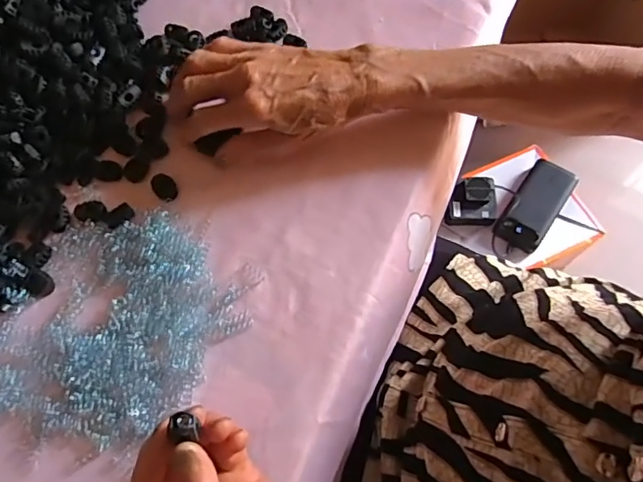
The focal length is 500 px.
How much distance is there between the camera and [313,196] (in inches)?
15.51

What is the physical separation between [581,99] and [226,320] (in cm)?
30.7

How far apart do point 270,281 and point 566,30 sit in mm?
1014

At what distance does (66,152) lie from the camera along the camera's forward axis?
0.399m

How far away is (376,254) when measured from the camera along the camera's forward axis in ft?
1.210

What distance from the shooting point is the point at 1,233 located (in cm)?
37.2

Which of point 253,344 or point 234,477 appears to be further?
point 253,344

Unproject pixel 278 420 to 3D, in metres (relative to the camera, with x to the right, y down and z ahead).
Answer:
(-0.028, 0.117, 0.324)

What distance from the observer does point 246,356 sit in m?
0.343

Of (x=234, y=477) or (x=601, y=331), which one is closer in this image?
(x=234, y=477)

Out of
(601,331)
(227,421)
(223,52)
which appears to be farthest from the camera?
(223,52)

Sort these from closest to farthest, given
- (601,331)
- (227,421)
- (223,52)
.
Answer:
(227,421)
(601,331)
(223,52)

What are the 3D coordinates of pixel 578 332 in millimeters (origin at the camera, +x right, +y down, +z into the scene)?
(182, 65, 352)

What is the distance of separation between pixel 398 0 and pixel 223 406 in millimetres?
388

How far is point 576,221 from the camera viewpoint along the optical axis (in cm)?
80.1

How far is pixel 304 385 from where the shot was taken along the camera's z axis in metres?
0.333

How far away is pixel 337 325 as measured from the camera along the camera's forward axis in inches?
13.91

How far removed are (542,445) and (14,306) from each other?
0.369 metres

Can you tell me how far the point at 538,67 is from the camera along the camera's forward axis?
367mm

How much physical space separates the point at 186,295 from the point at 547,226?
617mm

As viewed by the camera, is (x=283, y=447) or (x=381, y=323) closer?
(x=283, y=447)

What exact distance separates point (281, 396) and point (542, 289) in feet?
0.848

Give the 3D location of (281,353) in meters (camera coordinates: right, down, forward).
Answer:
(-0.027, 0.077, 0.341)
